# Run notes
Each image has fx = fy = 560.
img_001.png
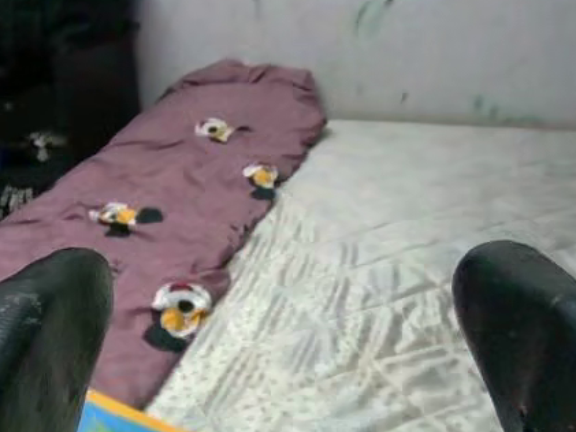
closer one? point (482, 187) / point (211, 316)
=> point (211, 316)
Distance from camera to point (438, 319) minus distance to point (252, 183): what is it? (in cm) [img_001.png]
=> -35.6 cm
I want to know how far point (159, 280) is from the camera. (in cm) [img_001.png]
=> 78.0 cm
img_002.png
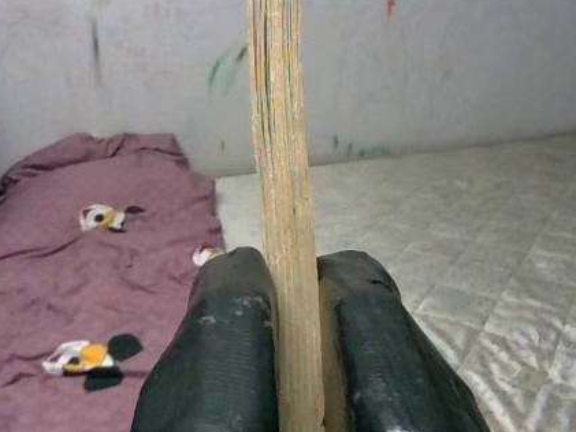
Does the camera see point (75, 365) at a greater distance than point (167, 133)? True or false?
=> false
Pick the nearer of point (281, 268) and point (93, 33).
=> point (281, 268)
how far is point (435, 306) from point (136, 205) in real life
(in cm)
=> 64.7 cm
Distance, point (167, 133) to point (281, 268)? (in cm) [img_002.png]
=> 133.1 cm
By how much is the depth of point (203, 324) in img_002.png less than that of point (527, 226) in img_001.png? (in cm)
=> 89.3 cm
